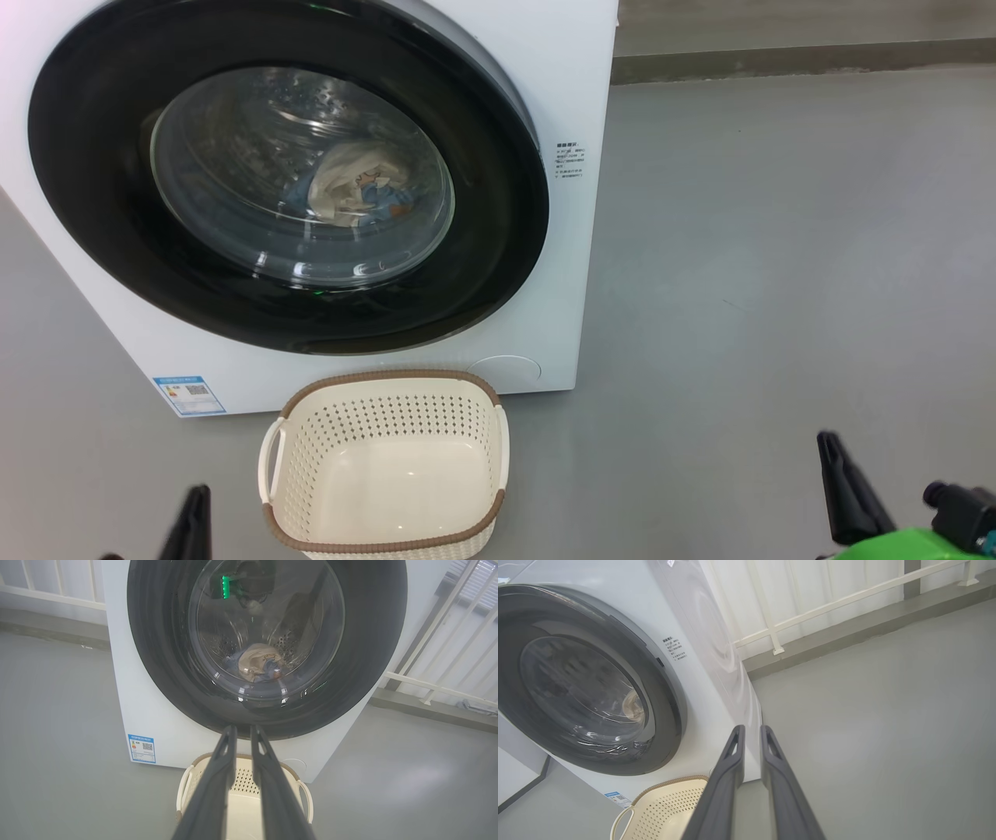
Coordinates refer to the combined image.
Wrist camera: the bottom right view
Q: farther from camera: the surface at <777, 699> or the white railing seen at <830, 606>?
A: The white railing seen at <830, 606>.
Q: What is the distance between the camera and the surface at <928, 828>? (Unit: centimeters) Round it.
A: ~38 cm.
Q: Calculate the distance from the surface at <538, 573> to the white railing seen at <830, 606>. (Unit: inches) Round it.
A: ~52 in.
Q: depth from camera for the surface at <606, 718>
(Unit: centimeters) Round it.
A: ~58 cm.
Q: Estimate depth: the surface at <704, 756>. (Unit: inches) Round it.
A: ~22 in.
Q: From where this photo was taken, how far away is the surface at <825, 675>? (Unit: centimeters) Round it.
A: ~102 cm.
